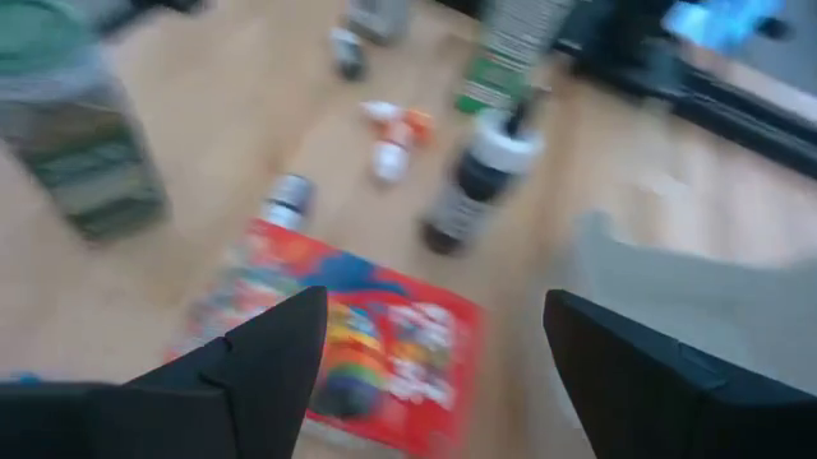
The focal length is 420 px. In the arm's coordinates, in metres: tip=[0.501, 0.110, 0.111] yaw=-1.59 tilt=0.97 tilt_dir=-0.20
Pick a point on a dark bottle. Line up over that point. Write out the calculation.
Dark bottle: at (479, 172)
Spot straight below the gripper: (383, 378)
Error right in the picture ≈ 0.036 m
Error up in the picture ≈ 0.089 m
Picture right, in the arm's axes = (cos(yaw), sin(yaw)) = (cos(-1.59), sin(-1.59)) = (-0.019, -1.000)
Picture up, in the arm's axes = (-sin(yaw), cos(yaw)) = (1.000, -0.019)
Move = error right * picture right + error up * picture up = 0.036 * (-0.019, -1.000) + 0.089 * (1.000, -0.019) = (0.088, -0.038) m
Target = tip + move = (0.501, 0.110) + (0.088, -0.038) = (0.589, 0.072) m
Length of the move = sqrt(0.088^2 + (-0.038)^2) = 0.096 m
Lined up to begin with (within 0.02 m)? 0.096 >= 0.02, so no
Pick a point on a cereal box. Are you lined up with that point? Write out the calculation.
Cereal box: at (338, 337)
Spot straight below the gripper: (383, 378)
Error right in the picture ≈ -0.020 m
Error up in the picture ≈ 0.016 m
Picture right, in the arm's axes = (cos(yaw), sin(yaw)) = (cos(-1.59), sin(-1.59)) = (-0.019, -1.000)
Picture up, in the arm's axes = (-sin(yaw), cos(yaw)) = (1.000, -0.019)
Move = error right * picture right + error up * picture up = -0.020 * (-0.019, -1.000) + 0.016 * (1.000, -0.019) = (0.016, 0.020) m
Target = tip + move = (0.501, 0.110) + (0.016, 0.020) = (0.517, 0.130) m
Length of the move = sqrt(0.016^2 + 0.020^2) = 0.026 m
Lined up (within 0.02 m)? 0.026 >= 0.02, so no
